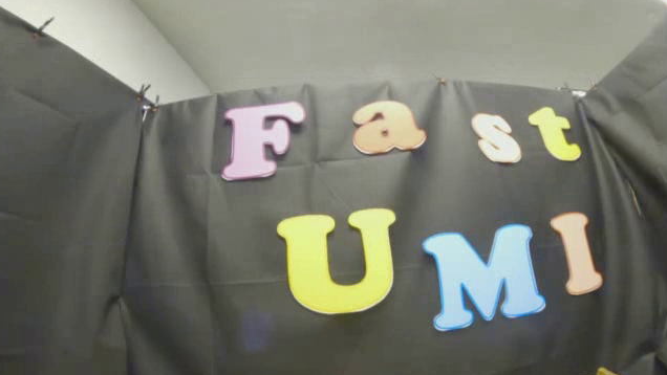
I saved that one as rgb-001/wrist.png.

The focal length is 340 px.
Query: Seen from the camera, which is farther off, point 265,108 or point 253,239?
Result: point 265,108
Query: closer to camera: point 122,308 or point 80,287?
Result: point 80,287
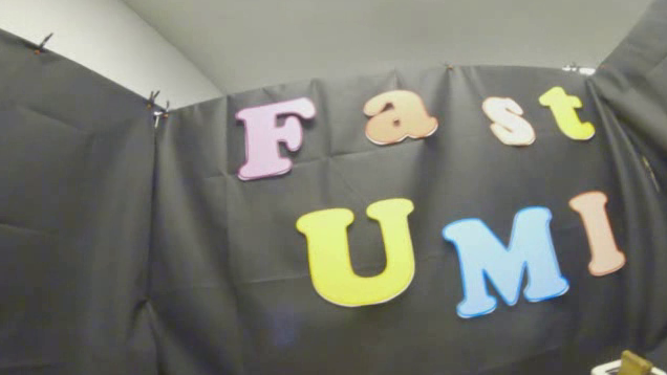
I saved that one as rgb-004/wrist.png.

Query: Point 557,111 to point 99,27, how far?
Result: 265.2 cm
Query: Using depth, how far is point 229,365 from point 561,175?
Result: 132.4 cm
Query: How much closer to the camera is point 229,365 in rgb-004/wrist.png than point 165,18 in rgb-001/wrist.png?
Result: 144.6 cm
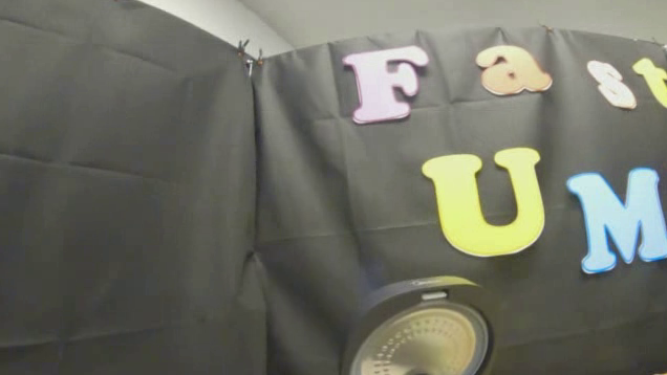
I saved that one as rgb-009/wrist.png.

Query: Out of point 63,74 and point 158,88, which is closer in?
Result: point 63,74
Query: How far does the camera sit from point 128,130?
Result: 73.0 cm
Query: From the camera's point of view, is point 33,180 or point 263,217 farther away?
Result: point 263,217
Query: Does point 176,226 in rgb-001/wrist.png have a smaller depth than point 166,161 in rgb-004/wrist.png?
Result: yes
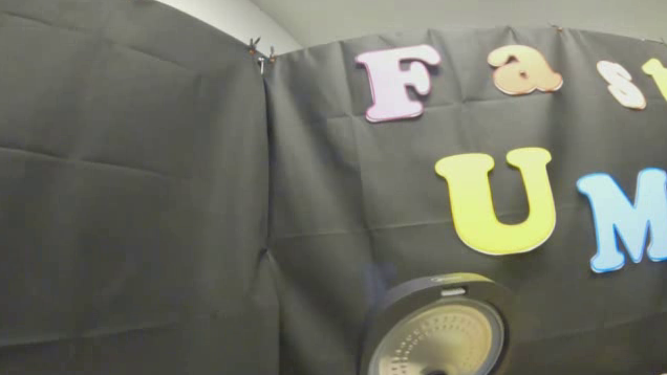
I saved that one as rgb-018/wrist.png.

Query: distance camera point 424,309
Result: 39.2 cm
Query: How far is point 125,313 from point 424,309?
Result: 59.3 cm
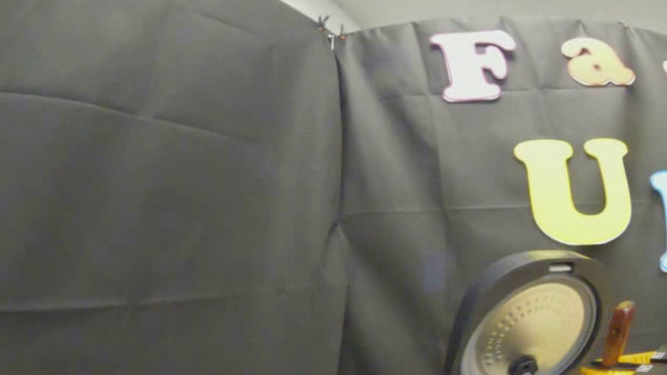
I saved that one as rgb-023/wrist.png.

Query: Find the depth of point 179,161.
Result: 64.9 cm
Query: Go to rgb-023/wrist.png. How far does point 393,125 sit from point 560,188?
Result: 57.1 cm
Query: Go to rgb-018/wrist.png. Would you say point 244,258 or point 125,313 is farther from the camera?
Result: point 244,258
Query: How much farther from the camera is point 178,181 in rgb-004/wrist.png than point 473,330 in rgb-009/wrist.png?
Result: 76.8 cm
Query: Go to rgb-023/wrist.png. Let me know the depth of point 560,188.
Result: 78.7 cm
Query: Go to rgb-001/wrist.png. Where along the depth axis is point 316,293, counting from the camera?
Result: 89.6 cm
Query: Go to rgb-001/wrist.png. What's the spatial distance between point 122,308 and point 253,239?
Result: 53.4 cm
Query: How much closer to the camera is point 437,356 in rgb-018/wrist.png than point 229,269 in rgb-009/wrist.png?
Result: 50.3 cm
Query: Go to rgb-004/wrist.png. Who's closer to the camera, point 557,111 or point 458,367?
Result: point 458,367
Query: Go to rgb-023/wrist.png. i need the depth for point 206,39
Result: 76.2 cm
